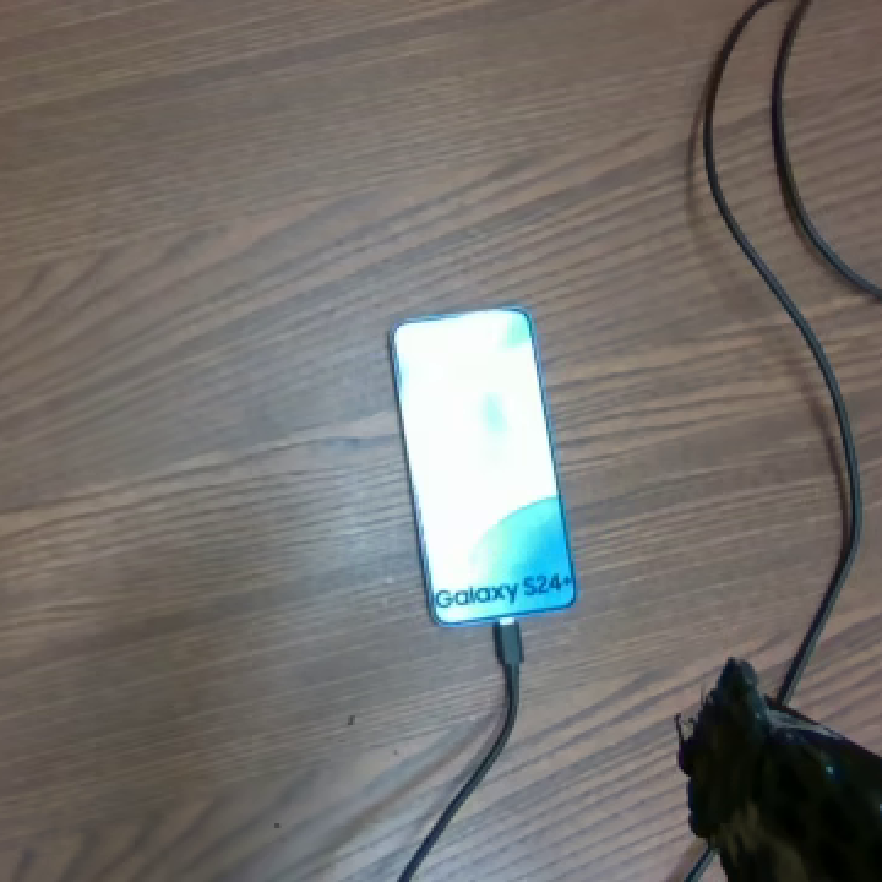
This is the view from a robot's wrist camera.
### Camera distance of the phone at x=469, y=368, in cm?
About 41.3 centimeters

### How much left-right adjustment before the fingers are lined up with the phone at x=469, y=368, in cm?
Right: 7.0 centimeters

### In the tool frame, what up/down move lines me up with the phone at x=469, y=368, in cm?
Down: 7.5 centimeters

